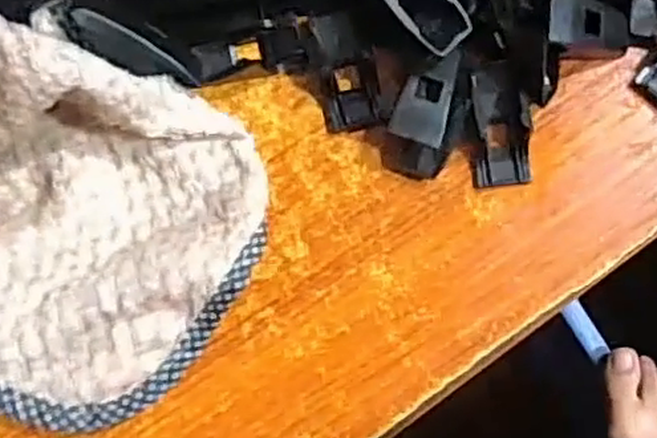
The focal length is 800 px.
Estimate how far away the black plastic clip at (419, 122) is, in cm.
25.9
